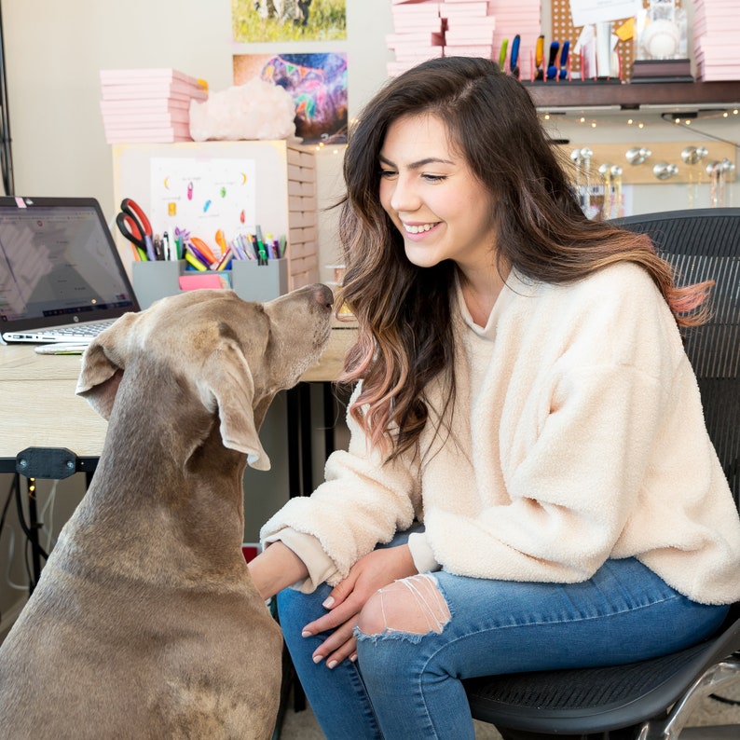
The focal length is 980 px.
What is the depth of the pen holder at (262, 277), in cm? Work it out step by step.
Opposite edges: (230, 280), (287, 280)
Real span across the line of sight ≈ 11.8 cm
Span in pixels = 287 − 230 = 57 px
Depth = focal length × real span / span in pixels = 980 × 11.8 / 57 = 202.9 cm
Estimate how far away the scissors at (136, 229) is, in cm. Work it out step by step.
Opposite edges: (120, 203), (157, 258)
Real span across the line of sight ≈ 14.6 cm
Span in pixels = √((157 − 120)² + (258 − 203)²) = 66 px
Depth = focal length × real span / span in pixels = 980 × 14.6 / 66 = 216.8 cm
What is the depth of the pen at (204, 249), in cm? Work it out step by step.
Opposite edges: (191, 237), (214, 263)
Real span across the line of sight ≈ 7.5 cm
Span in pixels = √((214 − 191)² + (263 − 237)²) = 35 px
Depth = focal length × real span / span in pixels = 980 × 7.5 / 35 = 210.0 cm
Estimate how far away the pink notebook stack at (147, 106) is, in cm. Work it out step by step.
Opposite edges: (101, 98), (206, 98)
Real span across the line of sight ≈ 22.9 cm
Span in pixels = 206 − 101 = 105 px
Depth = focal length × real span / span in pixels = 980 × 22.9 / 105 = 213.7 cm
